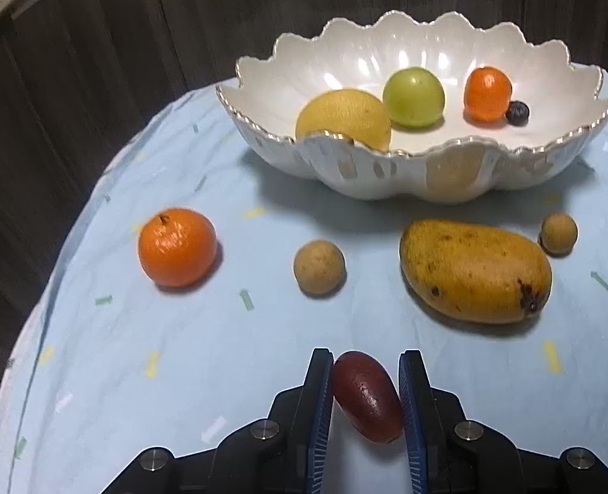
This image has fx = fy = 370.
please estimate depth for the green fruit near 414,97 I'd say 24.3 cm.
Estimate the camera's range to the light blue cloth near 160,352. About 17.7 cm from the camera.
Please report the distance between the lens and the mango near 474,271. The mango near 474,271 sits about 13.7 cm away.
what depth is the dark red oval fruit near 369,404 at 10.3 cm.
Work out which of the white scalloped bowl near 551,69 and pixel 447,304 is closer to the camera. Pixel 447,304, by the look of it.
If I'm looking through this camera, how far away is the dark berry near 516,112? Estimated at 24.3 cm.
